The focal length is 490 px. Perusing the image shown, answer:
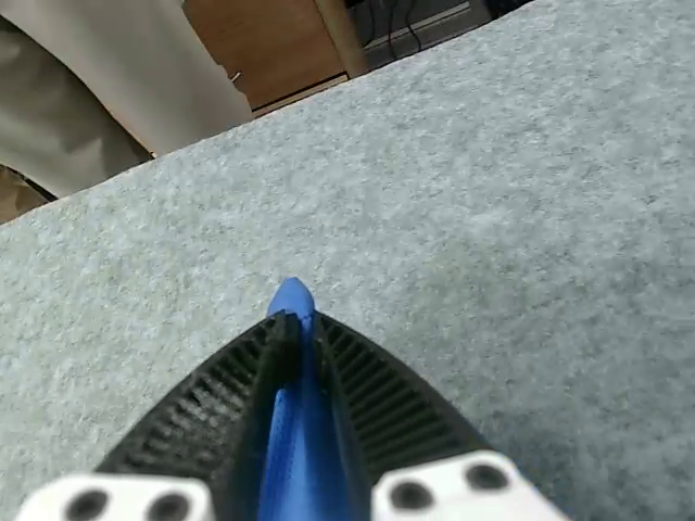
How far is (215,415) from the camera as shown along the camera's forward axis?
3.74 inches

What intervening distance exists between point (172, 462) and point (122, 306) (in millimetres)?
223

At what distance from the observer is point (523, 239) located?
204 mm

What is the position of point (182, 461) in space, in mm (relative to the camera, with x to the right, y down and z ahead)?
(-27, 35, 84)

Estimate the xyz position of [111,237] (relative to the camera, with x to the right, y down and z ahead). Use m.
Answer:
(-0.148, -0.011, 0.319)

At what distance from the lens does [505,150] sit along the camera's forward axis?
225mm

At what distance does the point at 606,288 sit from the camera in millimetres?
184

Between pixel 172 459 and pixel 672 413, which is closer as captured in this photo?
pixel 172 459

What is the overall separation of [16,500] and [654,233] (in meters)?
0.322

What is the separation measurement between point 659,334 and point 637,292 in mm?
17

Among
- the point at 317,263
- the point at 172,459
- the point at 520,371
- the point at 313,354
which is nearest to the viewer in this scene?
the point at 172,459

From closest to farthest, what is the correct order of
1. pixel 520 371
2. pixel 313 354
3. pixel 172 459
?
pixel 172 459 → pixel 313 354 → pixel 520 371

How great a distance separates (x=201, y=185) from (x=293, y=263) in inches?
3.80

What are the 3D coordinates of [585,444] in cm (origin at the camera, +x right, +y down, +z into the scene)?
(8.2, 6.4, 16.7)

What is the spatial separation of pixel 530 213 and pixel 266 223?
0.135 m

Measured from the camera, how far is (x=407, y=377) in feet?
0.354

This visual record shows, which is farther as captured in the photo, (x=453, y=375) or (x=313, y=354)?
(x=453, y=375)

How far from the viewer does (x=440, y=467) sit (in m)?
0.080

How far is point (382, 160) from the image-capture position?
0.254 meters

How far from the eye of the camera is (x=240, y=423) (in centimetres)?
9.3

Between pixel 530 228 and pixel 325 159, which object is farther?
pixel 325 159

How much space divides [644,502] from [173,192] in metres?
0.283

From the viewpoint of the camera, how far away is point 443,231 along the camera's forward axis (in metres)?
0.219
